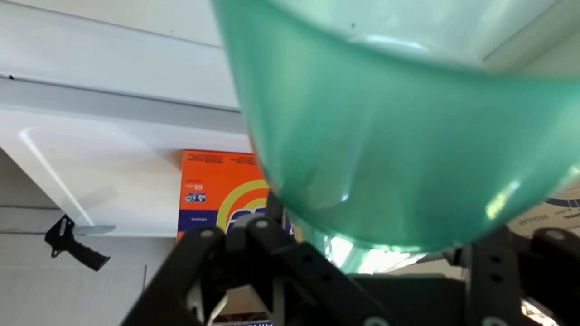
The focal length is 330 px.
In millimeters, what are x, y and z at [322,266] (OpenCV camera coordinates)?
(8, 28, 90)

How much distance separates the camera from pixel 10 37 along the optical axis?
270 millimetres

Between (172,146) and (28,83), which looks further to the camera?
(172,146)

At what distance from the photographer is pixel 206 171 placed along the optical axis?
1.562 feet

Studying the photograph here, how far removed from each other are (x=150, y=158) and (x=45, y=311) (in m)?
0.994

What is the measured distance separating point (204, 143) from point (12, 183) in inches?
47.44

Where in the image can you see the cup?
(399,150)

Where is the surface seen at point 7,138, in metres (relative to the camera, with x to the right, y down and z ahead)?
(-0.361, -0.033, 0.422)

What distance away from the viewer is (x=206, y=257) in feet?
0.332

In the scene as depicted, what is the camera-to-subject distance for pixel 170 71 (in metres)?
0.319

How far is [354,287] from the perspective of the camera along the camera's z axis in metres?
0.080

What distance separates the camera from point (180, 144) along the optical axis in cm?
46.4

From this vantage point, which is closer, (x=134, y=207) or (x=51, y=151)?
(x=51, y=151)

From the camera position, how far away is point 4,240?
117.2 cm

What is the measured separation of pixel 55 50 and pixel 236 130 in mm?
204

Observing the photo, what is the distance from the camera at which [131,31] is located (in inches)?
10.52

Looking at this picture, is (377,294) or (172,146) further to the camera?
(172,146)

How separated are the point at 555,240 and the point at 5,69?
42.3 centimetres
